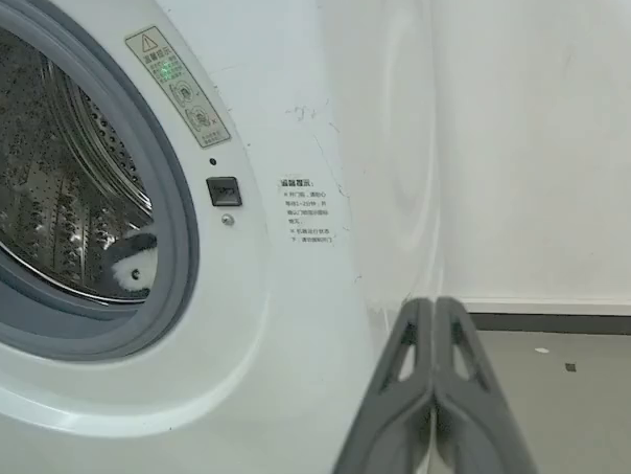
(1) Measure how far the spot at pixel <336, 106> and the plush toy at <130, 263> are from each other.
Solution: They're about 44.2 cm apart.
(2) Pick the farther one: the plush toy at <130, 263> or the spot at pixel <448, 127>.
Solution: The spot at pixel <448, 127> is more distant.
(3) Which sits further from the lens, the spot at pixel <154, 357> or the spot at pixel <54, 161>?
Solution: The spot at pixel <54, 161> is further.
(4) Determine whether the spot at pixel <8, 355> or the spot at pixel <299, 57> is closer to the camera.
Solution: Should be the spot at pixel <299, 57>.
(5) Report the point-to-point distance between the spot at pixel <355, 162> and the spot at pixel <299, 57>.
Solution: Somewhere around 7.9 cm.
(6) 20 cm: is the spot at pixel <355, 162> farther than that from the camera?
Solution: yep
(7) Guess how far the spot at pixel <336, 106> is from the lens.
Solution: 33.3 cm from the camera.
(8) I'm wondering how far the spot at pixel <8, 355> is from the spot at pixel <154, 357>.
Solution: Around 17.3 cm.
